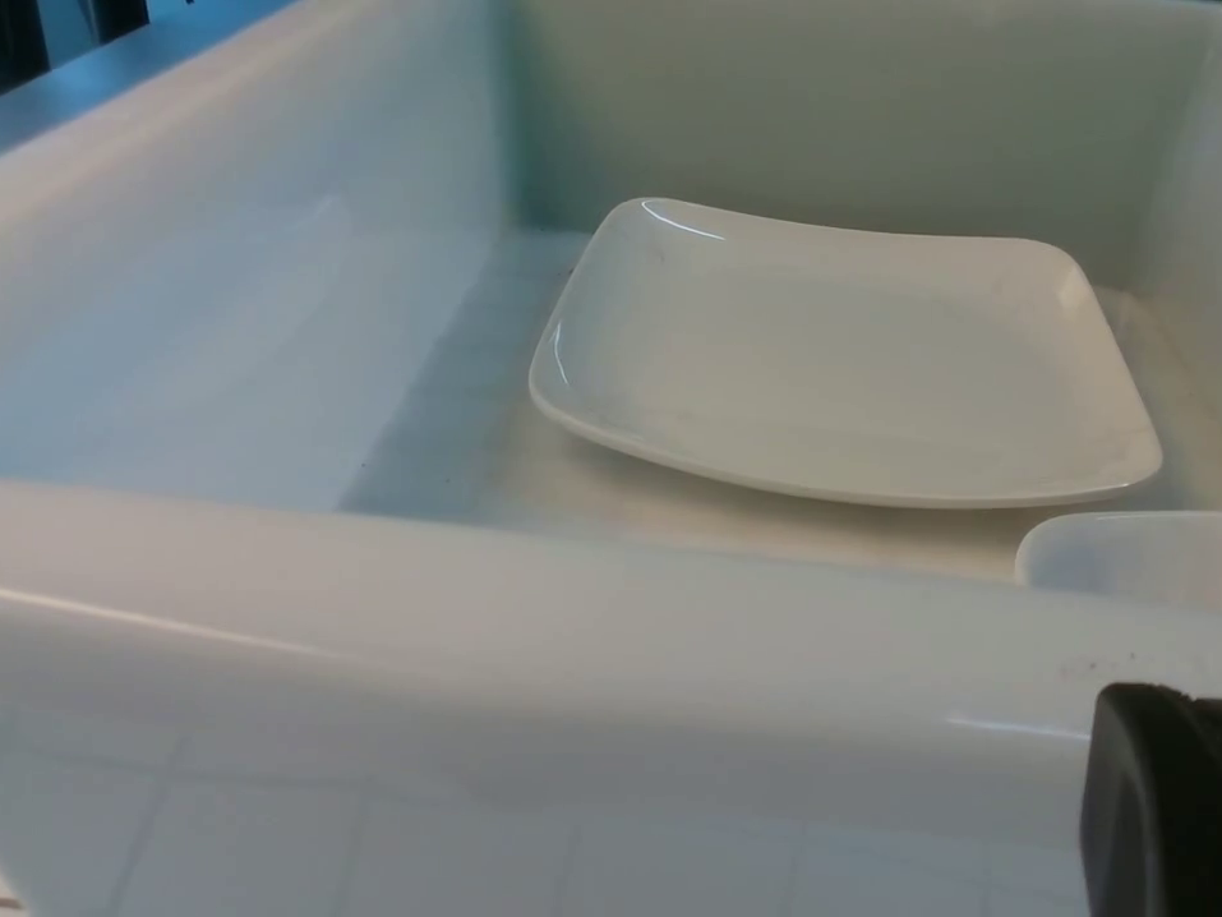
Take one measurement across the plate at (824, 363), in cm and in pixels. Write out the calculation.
True size ≈ 22.9 cm
Edge pixels: (547, 327), (1138, 393)
Size in pixels = √((1138 - 547)² + (393 - 327)²) = 595 px
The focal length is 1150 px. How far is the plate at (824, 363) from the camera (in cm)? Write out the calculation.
Distance from the camera = focal length × true size / size in pixels = 1150 × 22.9 / 595 = 44.3 cm
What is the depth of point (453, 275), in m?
0.477
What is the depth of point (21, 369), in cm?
23.0
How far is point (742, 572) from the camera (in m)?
0.134
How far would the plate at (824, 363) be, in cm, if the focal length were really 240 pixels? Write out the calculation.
Distance from the camera = focal length × true size / size in pixels = 240 × 22.9 / 595 = 9.2 cm
